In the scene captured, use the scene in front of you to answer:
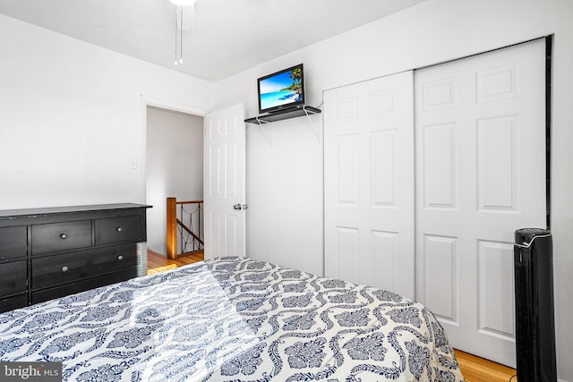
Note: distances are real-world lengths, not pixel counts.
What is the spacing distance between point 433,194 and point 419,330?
136 centimetres

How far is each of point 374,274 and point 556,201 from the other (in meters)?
1.32

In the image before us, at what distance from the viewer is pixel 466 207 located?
6.97ft

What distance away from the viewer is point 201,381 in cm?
83

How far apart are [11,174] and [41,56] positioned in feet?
3.43

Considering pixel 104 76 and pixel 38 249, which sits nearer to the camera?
pixel 38 249

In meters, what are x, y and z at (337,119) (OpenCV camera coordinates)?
(0.47, -0.66, 2.74)

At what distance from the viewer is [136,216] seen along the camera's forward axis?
2662 millimetres

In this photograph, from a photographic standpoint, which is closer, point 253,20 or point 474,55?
point 474,55

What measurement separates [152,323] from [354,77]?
2396 millimetres

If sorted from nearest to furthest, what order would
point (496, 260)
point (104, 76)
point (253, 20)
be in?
1. point (496, 260)
2. point (253, 20)
3. point (104, 76)

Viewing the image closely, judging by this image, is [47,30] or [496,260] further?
[47,30]

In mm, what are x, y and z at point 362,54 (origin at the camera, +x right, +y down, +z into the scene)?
(658, -1191, 2604)

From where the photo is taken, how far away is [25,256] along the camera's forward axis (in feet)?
6.75

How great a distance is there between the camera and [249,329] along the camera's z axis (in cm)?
113

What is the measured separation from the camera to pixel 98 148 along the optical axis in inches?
116

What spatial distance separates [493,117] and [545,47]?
0.47 metres

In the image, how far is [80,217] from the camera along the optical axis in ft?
7.59

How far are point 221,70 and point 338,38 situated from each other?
4.90ft

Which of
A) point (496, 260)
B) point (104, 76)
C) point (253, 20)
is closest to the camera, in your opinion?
point (496, 260)

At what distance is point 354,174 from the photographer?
104 inches

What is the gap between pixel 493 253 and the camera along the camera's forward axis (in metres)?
2.03

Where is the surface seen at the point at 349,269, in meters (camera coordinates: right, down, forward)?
(0.57, 0.71, 2.71)
